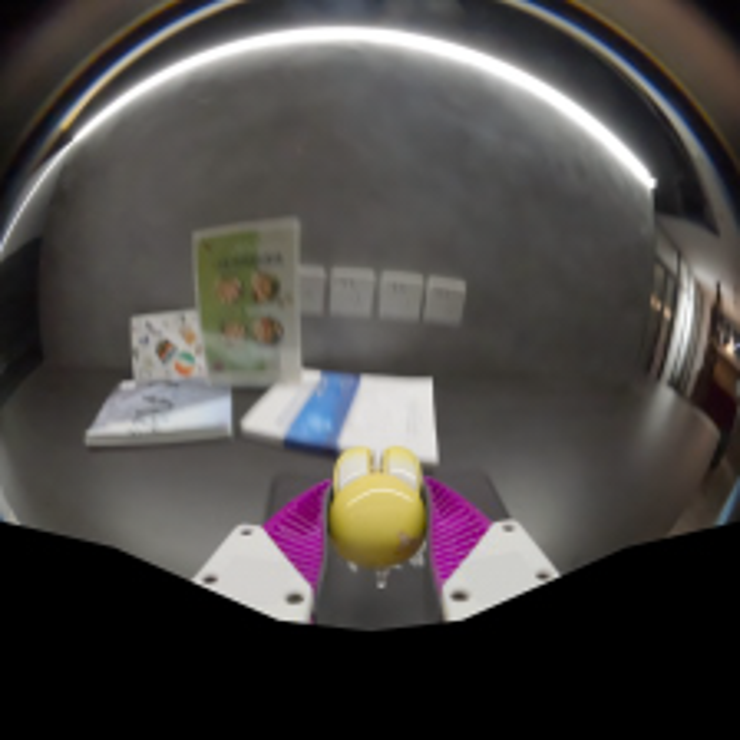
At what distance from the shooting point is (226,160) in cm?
43.7

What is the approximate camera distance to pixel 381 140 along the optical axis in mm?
467

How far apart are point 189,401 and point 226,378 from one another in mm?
101

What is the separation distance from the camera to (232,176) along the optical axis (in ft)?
1.501

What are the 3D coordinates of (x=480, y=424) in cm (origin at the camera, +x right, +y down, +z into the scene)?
(21.3, 10.7, 52.6)

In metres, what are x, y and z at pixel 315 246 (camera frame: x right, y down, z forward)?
(-0.112, -0.251, 0.545)

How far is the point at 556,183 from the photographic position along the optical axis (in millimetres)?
518

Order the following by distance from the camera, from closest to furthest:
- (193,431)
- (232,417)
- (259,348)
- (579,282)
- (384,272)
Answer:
(193,431)
(232,417)
(259,348)
(384,272)
(579,282)

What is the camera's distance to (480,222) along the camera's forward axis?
1.831 ft

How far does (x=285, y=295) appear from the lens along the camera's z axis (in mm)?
501

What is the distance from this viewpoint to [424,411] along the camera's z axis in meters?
0.499

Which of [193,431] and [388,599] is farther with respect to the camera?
[193,431]

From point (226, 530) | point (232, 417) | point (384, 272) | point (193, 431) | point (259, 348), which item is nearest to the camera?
point (226, 530)

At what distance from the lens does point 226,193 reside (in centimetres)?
47.1

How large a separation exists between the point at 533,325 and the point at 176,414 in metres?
0.828

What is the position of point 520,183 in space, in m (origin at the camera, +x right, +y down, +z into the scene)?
(0.364, -0.452, 0.520)

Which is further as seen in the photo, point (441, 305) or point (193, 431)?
point (441, 305)

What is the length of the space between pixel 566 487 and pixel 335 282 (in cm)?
57.9

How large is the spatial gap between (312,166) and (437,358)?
0.516 m

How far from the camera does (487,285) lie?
0.615 m

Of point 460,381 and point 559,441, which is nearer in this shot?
point 559,441

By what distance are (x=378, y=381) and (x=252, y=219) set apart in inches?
16.93

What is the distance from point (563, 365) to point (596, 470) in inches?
16.58
